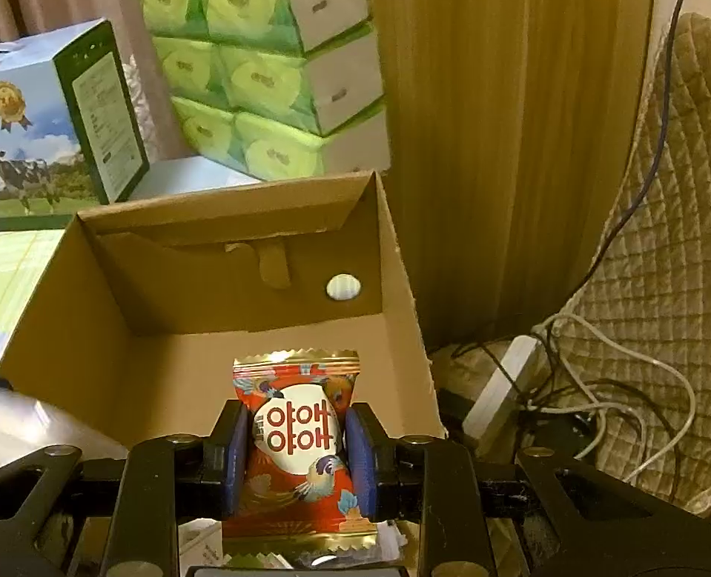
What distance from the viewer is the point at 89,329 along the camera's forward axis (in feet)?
1.16

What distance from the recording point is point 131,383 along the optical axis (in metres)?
0.39

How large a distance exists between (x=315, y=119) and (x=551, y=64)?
0.37 metres

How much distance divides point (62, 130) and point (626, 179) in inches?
26.64

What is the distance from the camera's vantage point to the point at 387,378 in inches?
15.18

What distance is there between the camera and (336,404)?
146mm

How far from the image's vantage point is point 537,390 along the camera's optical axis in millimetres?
743

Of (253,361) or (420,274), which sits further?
(420,274)

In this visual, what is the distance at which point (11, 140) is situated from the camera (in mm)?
482

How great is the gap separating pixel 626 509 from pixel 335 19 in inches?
17.83

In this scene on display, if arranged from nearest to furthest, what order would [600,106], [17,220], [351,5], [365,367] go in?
[365,367] → [351,5] → [17,220] → [600,106]

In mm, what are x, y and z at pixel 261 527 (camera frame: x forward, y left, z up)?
(120, 21, -56)

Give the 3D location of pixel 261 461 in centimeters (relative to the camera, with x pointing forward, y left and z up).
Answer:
(12.9, 2.2, -4.2)

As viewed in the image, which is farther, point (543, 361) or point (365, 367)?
point (543, 361)

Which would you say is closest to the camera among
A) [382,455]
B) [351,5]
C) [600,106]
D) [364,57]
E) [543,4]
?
[382,455]

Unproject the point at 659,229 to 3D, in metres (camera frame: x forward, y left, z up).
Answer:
(0.621, -0.382, 0.071)

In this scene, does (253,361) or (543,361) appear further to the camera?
(543,361)

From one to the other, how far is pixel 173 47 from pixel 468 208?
447 mm

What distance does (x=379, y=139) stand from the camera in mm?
546

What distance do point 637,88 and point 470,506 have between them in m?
0.80

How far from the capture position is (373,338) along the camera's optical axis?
41.4cm

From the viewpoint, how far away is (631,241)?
0.68 metres

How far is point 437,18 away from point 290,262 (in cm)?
38.5
